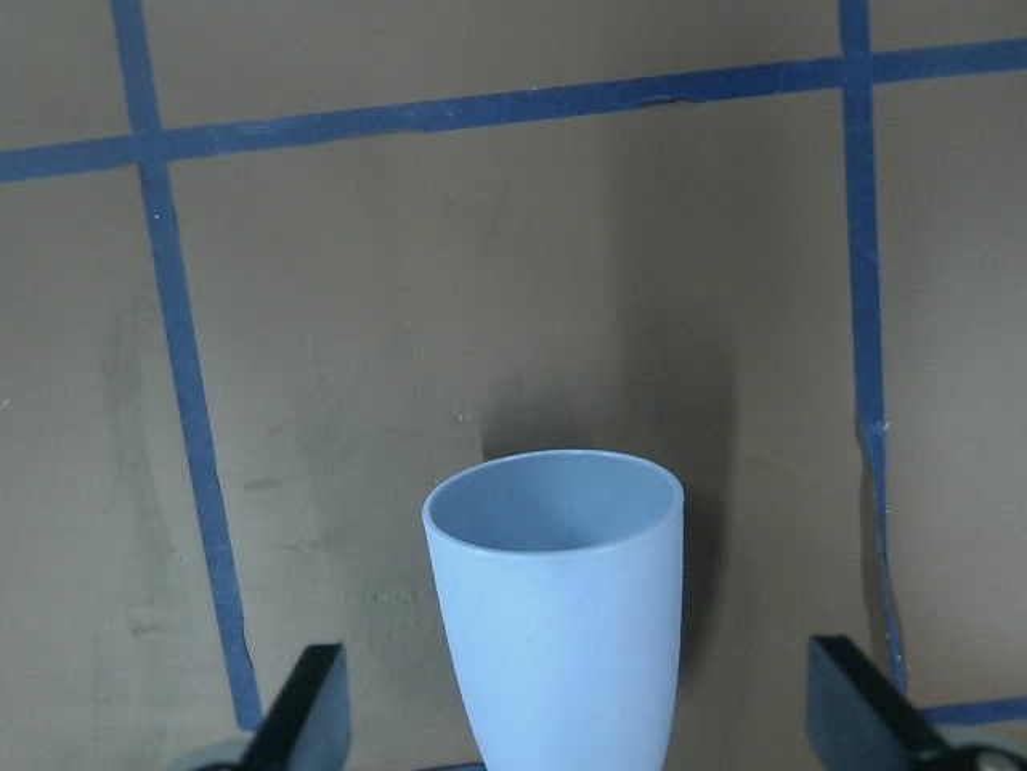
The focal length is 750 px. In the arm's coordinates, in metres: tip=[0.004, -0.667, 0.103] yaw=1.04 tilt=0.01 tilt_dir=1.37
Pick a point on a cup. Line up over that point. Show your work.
Cup: at (539, 574)
Where the gripper would land: (562, 595)
Gap right in the picture ~ -0.006 m
Gap up in the picture ~ 0.007 m
Picture right, in the arm's axes = (cos(yaw), sin(yaw)) = (cos(1.04), sin(1.04)) = (0.506, 0.862)
Picture up, in the arm's axes = (-sin(yaw), cos(yaw)) = (-0.862, 0.506)
Move = gap right * picture right + gap up * picture up = -0.006 * (0.506, 0.862) + 0.007 * (-0.862, 0.506) = (-0.009, -0.002) m
New position = tip + move = (0.004, -0.667) + (-0.009, -0.002) = (-0.005, -0.669) m
Distance to move = sqrt((-0.009)**2 + (-0.002)**2) = 0.009 m
Lined up before moving (within 0.02 m)? 0.009 < 0.02, so yes
